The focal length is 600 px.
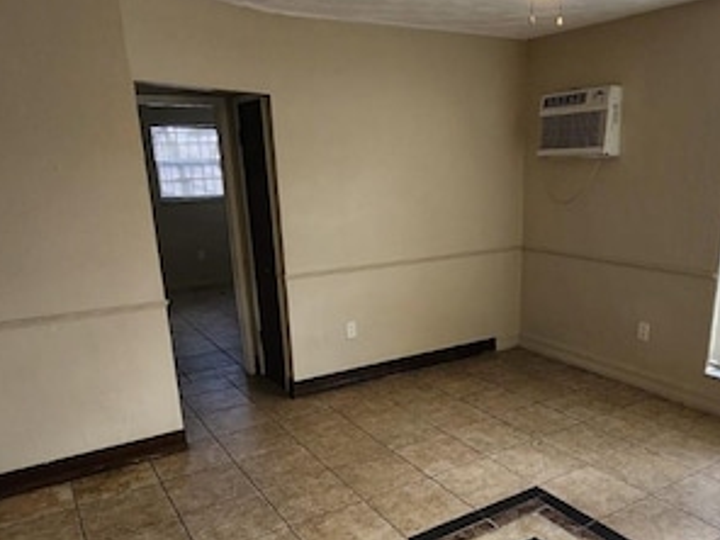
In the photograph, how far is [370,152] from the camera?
4.06m

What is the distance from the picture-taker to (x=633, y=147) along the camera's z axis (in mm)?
3755

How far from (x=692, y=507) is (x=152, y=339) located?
2805 millimetres

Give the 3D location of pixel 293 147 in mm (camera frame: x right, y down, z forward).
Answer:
(-379, -720, 3793)

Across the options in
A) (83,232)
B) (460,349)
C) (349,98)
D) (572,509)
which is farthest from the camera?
(460,349)

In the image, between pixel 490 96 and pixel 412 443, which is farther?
pixel 490 96

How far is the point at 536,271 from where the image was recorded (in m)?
4.65

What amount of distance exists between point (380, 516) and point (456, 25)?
310 cm

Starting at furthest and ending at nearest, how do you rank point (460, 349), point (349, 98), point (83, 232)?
point (460, 349)
point (349, 98)
point (83, 232)

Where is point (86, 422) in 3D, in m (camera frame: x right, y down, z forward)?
(-1.39, 0.81, 3.14)

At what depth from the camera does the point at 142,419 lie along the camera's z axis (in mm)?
3286

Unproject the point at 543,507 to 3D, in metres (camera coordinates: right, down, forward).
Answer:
(0.86, 1.10, 2.58)

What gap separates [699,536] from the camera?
2.29m

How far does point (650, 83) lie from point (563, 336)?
6.11 ft

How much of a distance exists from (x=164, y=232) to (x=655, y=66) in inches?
233

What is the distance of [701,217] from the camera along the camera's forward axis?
3408mm

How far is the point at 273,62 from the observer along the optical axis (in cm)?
364

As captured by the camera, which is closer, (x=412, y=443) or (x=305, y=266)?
(x=412, y=443)

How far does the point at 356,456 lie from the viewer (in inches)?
126

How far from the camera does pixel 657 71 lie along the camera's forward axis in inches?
141

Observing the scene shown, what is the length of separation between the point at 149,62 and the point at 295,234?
1.23 m

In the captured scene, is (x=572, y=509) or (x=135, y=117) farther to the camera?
(x=135, y=117)

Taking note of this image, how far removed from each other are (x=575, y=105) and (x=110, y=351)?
127 inches
